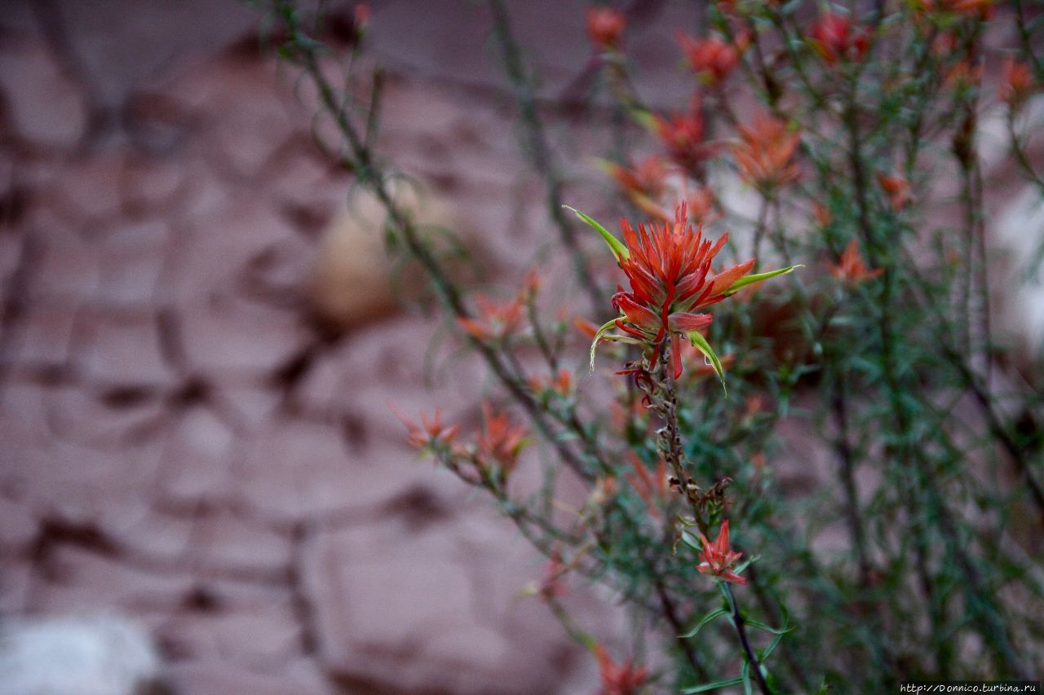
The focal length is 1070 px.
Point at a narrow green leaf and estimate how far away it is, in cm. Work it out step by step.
Pixel: (758, 279)
Opposite edges: (723, 292), (802, 265)
Size in pixels = √((802 - 723)² + (292 - 265)²) = 83 px
Real size ≈ 2.3 cm
Distance = focal length × real size / size in pixels = 1070 × 2.3 / 83 = 29.7 cm
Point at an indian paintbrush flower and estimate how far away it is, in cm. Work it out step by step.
Pixel: (670, 286)
Opposite edges: (653, 365), (683, 203)
Size in pixels = √((683 - 653)² + (365 - 203)²) = 165 px
Real size ≈ 4.7 cm
Distance = focal length × real size / size in pixels = 1070 × 4.7 / 165 = 30.5 cm
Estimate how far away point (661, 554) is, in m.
0.440
